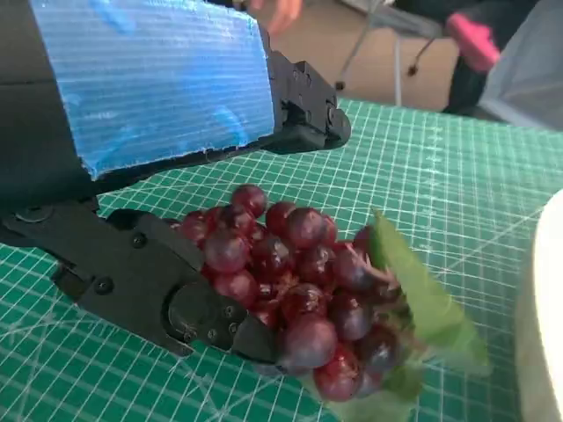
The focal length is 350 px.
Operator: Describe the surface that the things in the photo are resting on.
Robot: They are on a green mat printed with a grid of pale lines.
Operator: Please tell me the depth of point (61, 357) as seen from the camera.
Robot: 6.2 inches
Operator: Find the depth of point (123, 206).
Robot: 9.0 inches
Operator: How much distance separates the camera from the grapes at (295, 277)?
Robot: 5.6 inches
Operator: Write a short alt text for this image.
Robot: A black gripper reaches around a bunch of dark red grapes with green leaves on a green gridded mat.
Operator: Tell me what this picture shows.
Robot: The picture shows a black gripper with blue material on one finger at a bunch of red grapes with green leaves, with a white object at the right edge and a blurry chair in the background.
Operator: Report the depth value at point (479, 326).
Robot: 6.7 inches
